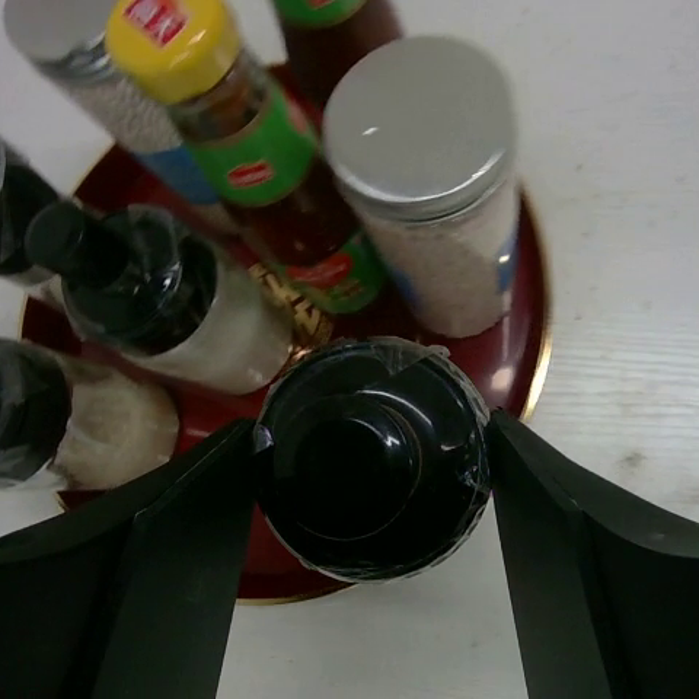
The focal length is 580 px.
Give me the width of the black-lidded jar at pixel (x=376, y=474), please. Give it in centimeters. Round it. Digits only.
5

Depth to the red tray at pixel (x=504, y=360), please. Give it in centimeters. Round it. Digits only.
30

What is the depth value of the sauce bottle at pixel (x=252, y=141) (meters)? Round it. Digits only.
0.17

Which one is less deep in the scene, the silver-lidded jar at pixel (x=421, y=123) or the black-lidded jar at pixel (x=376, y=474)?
black-lidded jar

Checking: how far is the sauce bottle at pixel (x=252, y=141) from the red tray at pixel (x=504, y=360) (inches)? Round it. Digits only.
7

